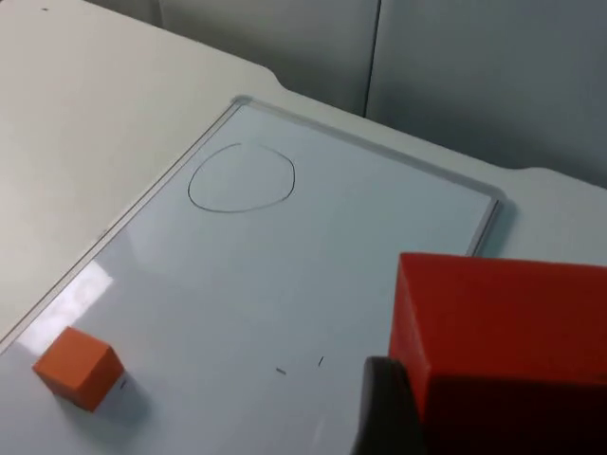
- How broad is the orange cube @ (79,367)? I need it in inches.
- around 2.6 in
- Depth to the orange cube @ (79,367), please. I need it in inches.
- around 20.2 in
